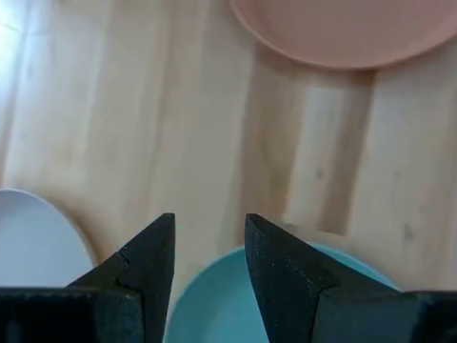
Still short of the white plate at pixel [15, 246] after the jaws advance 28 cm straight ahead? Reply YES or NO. NO
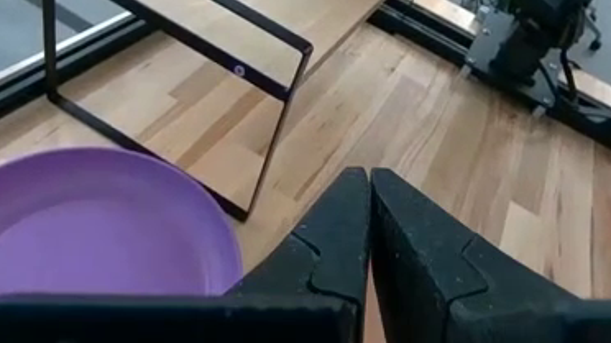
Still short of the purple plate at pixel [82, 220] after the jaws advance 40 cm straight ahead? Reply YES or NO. NO
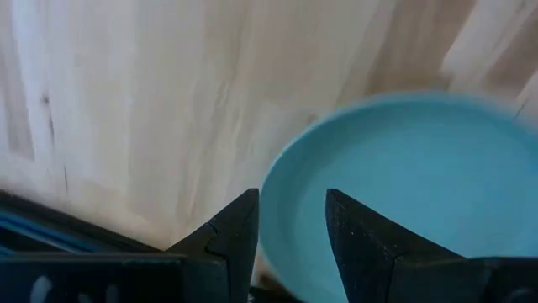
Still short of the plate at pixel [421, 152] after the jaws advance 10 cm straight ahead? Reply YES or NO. NO
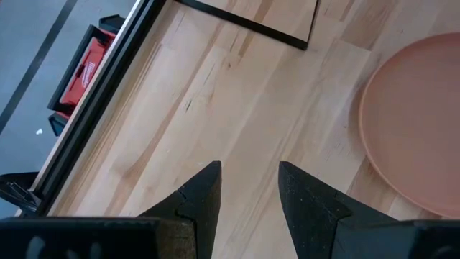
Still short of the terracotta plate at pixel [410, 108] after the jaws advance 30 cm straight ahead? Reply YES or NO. NO
